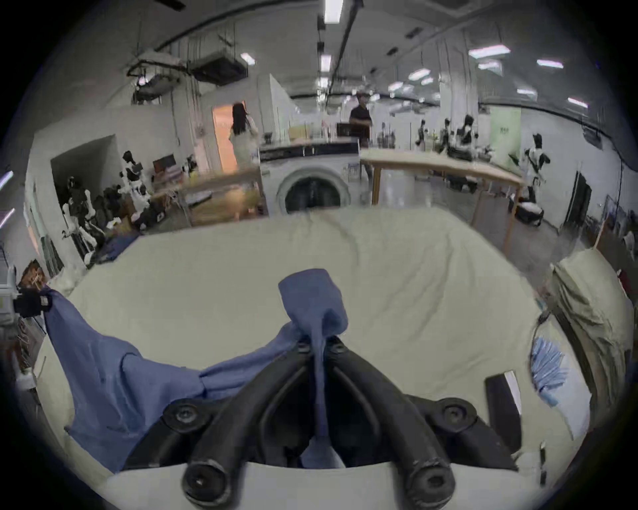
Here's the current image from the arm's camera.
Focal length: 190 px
How far back from the lens is pixel (x=478, y=286)?
(A) 354 mm (B) 1580 mm (C) 747 mm (D) 3339 mm
A
Camera-to-pixel (x=403, y=291) range?
(A) 853 mm (B) 375 mm (C) 566 mm
B
How long would a straight line from pixel (x=179, y=130) to pixel (x=403, y=291) be?
(A) 11011 mm (B) 6601 mm
B
Is distance camera to pixel (x=191, y=359) smaller than 100 mm?
(A) No (B) Yes
A
How far is pixel (x=265, y=249) from where the picture was taken?
(A) 359 mm (B) 558 mm
B
Pixel (x=276, y=315) to pixel (x=191, y=359), how far?
(A) 195 mm (B) 90 mm
A
Compared with pixel (x=179, y=130), is pixel (x=426, y=121) farther from the camera?
(A) Yes (B) No
A
Pixel (x=426, y=121) is how far from pixel (x=478, y=286)?
(A) 6804 mm (B) 3390 mm (C) 842 mm (D) 1689 mm
A
